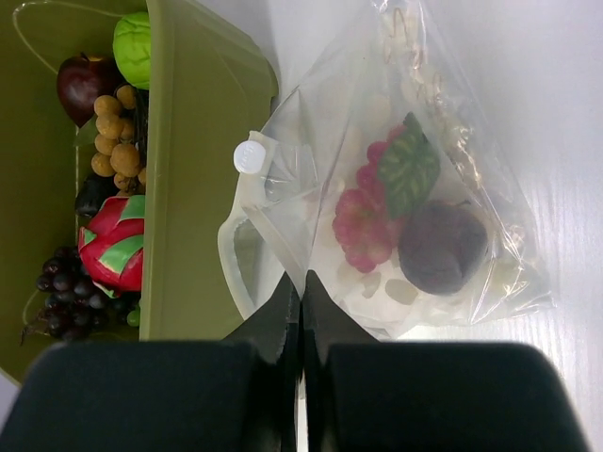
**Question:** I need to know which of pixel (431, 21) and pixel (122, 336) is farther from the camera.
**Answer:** pixel (122, 336)

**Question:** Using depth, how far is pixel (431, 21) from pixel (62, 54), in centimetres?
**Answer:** 38 centimetres

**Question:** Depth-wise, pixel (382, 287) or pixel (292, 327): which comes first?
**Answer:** pixel (292, 327)

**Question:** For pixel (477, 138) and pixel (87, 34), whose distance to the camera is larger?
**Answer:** pixel (87, 34)

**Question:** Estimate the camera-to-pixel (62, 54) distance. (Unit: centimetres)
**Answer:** 40 centimetres

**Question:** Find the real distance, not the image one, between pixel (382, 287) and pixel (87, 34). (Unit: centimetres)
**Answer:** 41 centimetres

